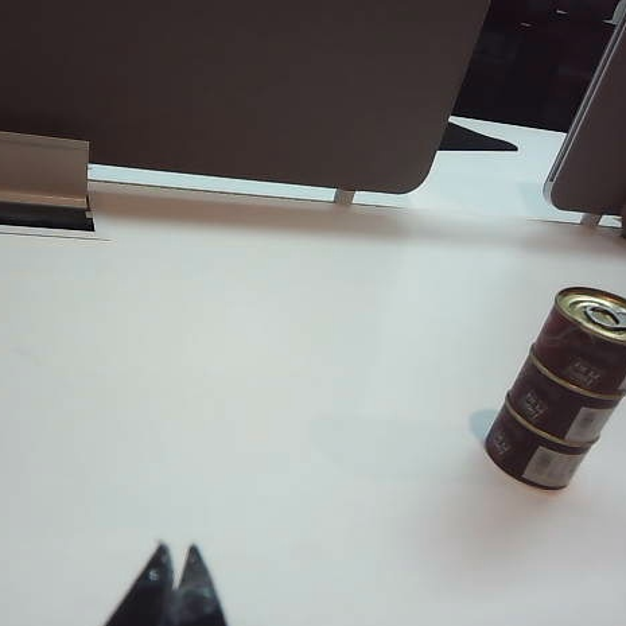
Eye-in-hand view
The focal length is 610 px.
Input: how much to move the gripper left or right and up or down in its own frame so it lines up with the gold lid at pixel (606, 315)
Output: Right: 20.7 centimeters / down: 7.7 centimeters
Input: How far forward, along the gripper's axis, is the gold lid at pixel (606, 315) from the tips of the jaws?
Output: 23.0 centimeters
